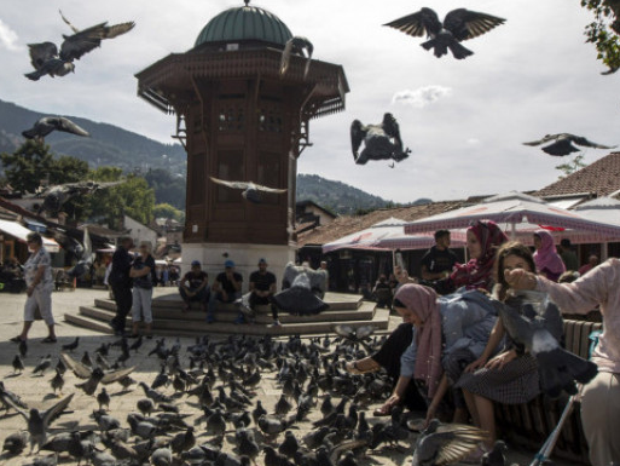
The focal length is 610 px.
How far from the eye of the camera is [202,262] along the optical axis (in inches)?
651

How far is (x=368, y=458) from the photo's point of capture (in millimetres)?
4690

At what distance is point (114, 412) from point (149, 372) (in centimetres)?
235

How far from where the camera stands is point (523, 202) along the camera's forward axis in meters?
12.6

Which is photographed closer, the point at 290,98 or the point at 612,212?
the point at 612,212

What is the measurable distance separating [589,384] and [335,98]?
15.7 m

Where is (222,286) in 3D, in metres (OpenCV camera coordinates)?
(-2.07, 1.23, 14.11)

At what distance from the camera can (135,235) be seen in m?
75.0

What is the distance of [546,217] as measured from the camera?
1174cm

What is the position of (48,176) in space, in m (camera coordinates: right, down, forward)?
(-22.55, -4.91, 50.31)

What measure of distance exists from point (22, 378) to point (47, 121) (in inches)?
192

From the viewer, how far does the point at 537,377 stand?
15.3 feet

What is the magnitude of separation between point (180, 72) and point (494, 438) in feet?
44.8

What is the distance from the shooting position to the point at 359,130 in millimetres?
10674

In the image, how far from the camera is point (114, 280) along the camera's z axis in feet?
38.8

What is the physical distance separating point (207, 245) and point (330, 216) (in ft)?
109

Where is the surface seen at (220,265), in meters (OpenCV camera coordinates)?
(-2.47, 0.87, 16.37)

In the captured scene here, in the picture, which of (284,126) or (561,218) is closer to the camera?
(561,218)

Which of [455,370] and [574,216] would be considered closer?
[455,370]

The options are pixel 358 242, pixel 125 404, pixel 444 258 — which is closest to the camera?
pixel 125 404

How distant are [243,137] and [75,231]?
2480 cm

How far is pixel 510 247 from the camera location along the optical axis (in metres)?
4.30

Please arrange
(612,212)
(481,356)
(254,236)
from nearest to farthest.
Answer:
(481,356) → (612,212) → (254,236)
